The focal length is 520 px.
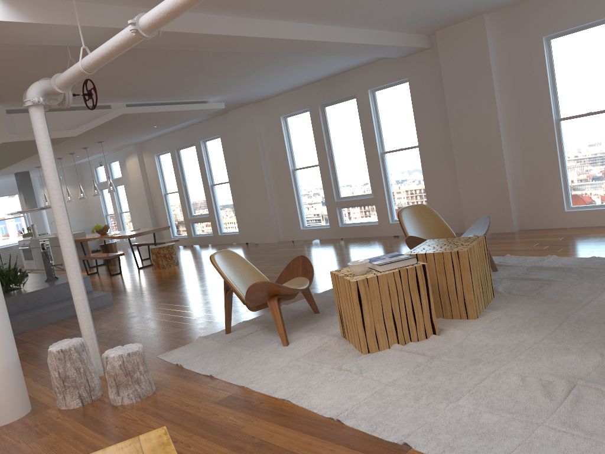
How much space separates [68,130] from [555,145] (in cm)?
618

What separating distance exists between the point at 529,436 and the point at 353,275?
162 cm

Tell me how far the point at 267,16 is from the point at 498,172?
3.68 meters

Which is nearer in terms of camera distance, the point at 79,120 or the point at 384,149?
the point at 79,120

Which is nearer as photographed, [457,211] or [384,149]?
[457,211]

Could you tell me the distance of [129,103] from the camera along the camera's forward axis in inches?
299

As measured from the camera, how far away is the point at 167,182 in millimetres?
13096

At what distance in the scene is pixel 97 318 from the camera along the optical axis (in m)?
6.28

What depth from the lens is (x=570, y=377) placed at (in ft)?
8.72

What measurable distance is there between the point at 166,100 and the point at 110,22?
13.1 feet

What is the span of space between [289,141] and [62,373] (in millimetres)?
6912

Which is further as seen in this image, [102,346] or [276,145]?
[276,145]

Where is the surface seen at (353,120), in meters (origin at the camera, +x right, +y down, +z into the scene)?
(0.83, -1.74, 8.61)

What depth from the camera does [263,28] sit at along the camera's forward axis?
5.12 meters

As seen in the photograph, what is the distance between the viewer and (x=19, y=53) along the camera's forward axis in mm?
4495

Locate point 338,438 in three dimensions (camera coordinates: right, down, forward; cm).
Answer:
(17, 101, 251)

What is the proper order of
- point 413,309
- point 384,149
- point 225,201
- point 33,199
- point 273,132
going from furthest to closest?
point 33,199
point 225,201
point 273,132
point 384,149
point 413,309

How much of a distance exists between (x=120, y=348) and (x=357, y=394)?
1.66 m

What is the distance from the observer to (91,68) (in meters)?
3.51

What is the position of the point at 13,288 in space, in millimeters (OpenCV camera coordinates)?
(-4278, 904, 7750)

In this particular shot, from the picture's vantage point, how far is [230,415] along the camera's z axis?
9.78ft

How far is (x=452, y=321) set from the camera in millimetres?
3844

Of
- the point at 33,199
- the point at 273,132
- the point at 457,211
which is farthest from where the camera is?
the point at 33,199
